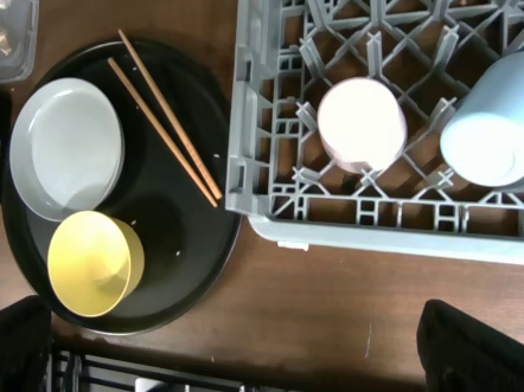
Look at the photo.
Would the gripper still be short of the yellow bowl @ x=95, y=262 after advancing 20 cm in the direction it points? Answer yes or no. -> yes
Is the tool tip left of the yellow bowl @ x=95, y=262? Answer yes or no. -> no
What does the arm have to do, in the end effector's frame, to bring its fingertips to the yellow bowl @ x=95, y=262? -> left 17.7 cm / down 23.0 cm / forward 32.7 cm
